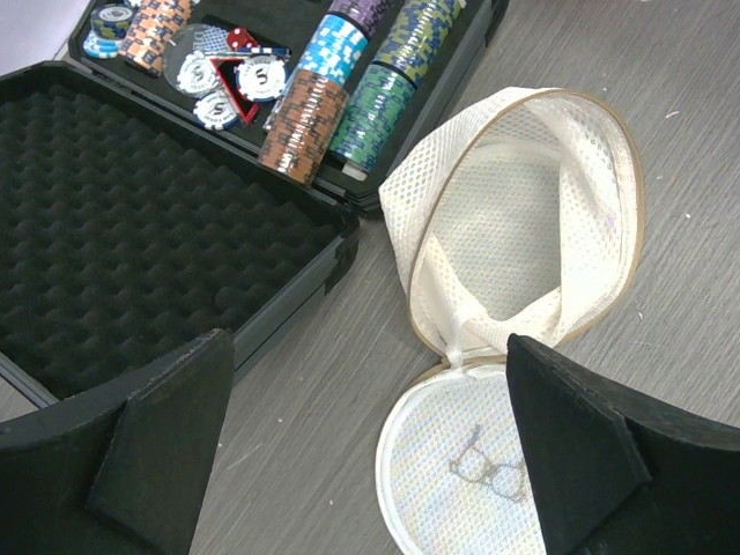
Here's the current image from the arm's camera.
Between the spot at pixel (x=37, y=111) and the spot at pixel (x=630, y=438), which is further from where the shot was taken?
A: the spot at pixel (x=37, y=111)
B: the spot at pixel (x=630, y=438)
Answer: A
what's the gap in depth from the spot at pixel (x=545, y=507) to the spot at pixel (x=52, y=51)
A: 416 millimetres
B: 900 millimetres
Answer: A
What's the distance to the spot at pixel (x=516, y=457) from the camera position?
A: 228 millimetres
B: 99 millimetres
C: 346 millimetres
D: 150 millimetres
Answer: C
What's the camera depth reading for the spot at pixel (x=152, y=460)?
A: 95 millimetres
B: 204 millimetres
C: 139 millimetres
Answer: A
Quick one: depth of the spot at pixel (x=668, y=505)?
A: 66 millimetres
B: 30 millimetres
Answer: A
Based on this photo, what's the distance between the spot at pixel (x=630, y=438) and the spot at pixel (x=152, y=460)?
A: 145 millimetres
B: 85 millimetres
Answer: B
